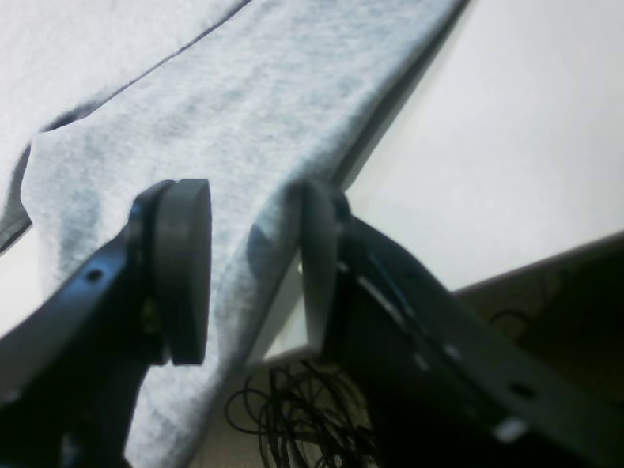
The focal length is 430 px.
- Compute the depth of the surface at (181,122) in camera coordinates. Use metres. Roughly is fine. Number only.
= 0.19
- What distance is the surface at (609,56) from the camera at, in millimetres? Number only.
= 114
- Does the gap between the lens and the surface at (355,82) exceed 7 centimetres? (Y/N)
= Y
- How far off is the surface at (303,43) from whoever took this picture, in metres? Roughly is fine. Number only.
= 0.17
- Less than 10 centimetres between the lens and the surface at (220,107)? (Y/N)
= N
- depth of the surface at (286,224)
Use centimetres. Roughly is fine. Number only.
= 14
